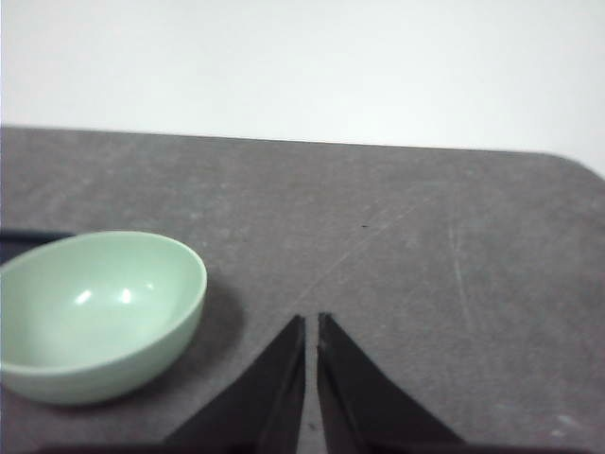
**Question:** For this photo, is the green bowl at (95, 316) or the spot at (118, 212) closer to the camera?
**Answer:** The green bowl at (95, 316).

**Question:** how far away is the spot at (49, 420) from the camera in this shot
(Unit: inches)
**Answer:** 9.7 in.

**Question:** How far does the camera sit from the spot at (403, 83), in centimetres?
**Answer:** 66.8 cm.

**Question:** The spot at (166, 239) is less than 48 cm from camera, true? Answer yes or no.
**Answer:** Yes.

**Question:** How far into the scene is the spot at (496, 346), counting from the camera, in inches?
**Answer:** 12.5 in.

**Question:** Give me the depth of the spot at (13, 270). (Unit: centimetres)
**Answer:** 28.6 cm.

